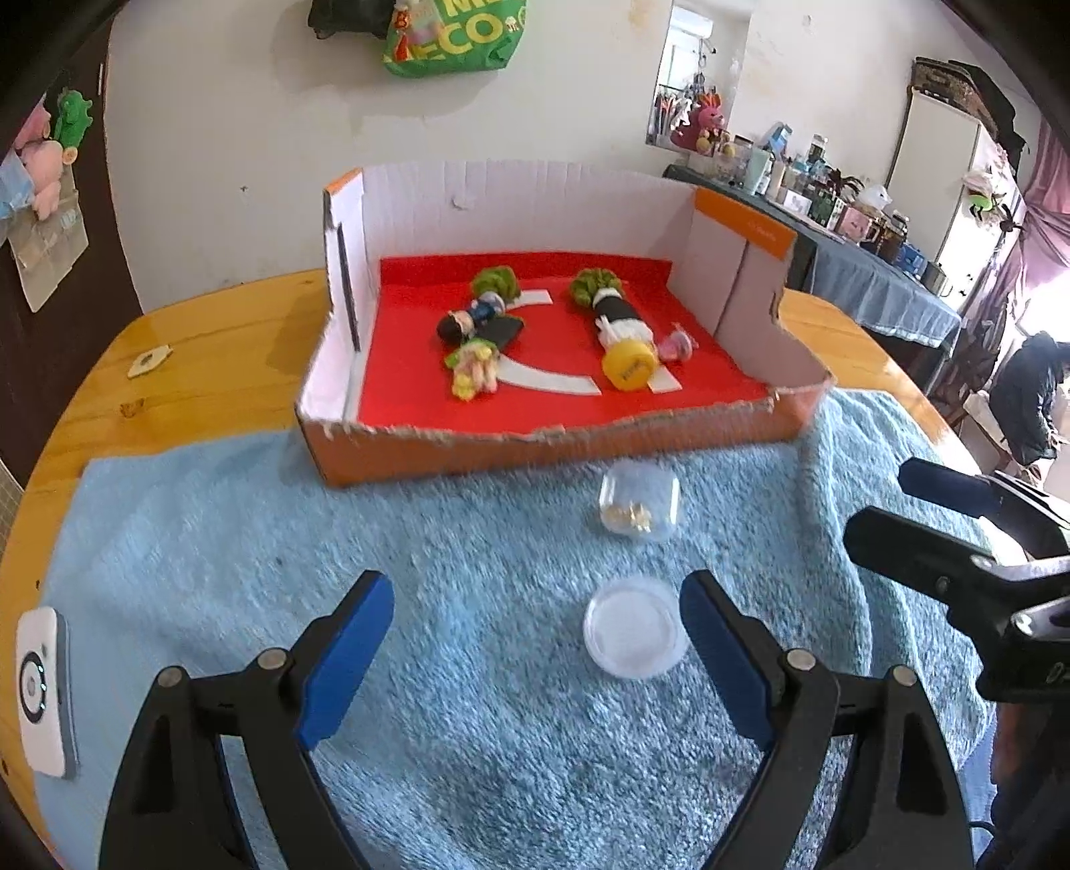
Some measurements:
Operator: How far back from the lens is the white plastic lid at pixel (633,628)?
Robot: about 5.8 in
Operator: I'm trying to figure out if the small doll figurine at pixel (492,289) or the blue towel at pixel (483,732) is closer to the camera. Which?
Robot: the blue towel
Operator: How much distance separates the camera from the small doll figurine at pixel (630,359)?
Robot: about 8.8 in
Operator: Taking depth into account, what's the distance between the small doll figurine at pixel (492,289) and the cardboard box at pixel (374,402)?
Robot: about 4.8 in
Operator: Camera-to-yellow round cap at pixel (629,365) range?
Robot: about 8.8 in
